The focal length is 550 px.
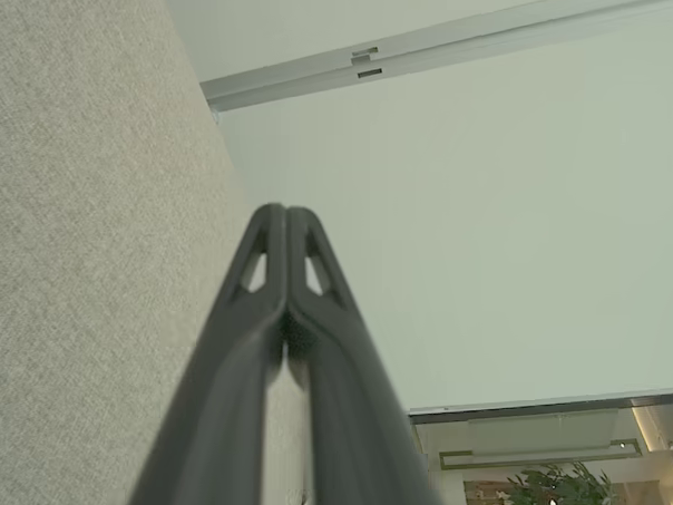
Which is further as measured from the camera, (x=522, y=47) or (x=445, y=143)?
(x=445, y=143)

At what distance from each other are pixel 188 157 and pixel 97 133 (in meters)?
0.107

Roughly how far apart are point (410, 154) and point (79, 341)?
69.6cm

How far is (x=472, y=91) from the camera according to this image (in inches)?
30.53

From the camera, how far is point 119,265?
0.829 feet

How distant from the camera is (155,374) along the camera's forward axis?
276 mm

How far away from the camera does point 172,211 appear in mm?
314

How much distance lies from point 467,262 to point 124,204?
2.778 ft

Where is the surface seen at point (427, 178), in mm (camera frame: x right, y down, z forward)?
(144, -120, 889)

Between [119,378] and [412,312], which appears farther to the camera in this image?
[412,312]

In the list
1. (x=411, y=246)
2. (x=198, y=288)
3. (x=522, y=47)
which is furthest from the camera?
(x=411, y=246)

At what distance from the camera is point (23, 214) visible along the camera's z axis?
19.2cm

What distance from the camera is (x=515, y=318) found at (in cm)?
116.3

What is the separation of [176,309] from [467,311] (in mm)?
915

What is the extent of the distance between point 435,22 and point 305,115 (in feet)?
0.730

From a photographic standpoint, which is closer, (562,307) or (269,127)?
(269,127)

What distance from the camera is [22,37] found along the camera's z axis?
0.197m

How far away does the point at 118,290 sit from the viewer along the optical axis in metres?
0.249

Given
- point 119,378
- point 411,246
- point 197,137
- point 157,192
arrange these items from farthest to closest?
point 411,246, point 197,137, point 157,192, point 119,378

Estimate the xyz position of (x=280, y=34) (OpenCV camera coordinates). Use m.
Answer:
(-0.073, -0.289, 0.691)

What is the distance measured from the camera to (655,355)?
4.137ft

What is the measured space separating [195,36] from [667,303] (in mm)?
1006

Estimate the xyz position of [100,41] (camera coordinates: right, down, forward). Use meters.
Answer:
(-0.119, -0.107, 0.254)
